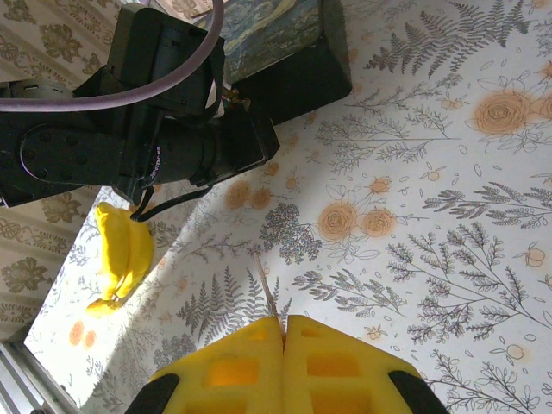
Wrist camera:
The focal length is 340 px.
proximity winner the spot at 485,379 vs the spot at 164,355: the spot at 485,379
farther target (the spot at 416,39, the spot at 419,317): the spot at 416,39
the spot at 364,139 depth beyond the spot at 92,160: 15cm
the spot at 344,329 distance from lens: 29cm
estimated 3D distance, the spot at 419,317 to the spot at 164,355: 29cm
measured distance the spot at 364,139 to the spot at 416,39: 13cm
